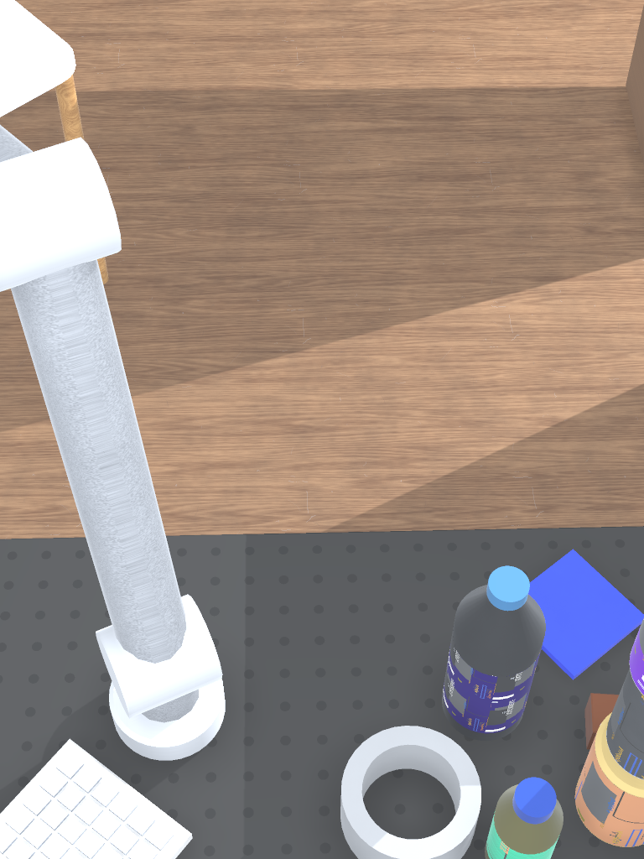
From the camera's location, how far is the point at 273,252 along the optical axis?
2.402 metres

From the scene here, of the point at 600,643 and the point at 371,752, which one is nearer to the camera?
the point at 371,752

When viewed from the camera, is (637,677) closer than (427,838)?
Yes

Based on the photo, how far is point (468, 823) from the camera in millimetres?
1085

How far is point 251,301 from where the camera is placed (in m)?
2.339

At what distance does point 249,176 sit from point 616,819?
5.391ft

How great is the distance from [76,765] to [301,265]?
4.476 ft

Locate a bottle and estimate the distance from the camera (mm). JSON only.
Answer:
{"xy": [525, 822], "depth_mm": 1030}

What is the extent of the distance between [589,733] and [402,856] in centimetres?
19.5

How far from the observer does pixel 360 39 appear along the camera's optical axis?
2725 mm

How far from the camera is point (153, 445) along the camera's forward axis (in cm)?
217.0

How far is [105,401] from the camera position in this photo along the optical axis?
91.1cm

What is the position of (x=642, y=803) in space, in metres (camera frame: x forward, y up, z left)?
(1.045, -0.273, -0.234)

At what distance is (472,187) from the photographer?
2.494 meters

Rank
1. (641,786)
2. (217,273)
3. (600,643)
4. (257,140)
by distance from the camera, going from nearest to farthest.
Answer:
(641,786)
(600,643)
(217,273)
(257,140)

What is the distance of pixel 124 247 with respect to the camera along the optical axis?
7.903 ft

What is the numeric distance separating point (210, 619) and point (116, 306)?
1175 millimetres

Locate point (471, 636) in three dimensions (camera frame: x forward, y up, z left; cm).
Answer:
(106.5, -15.4, -11.1)
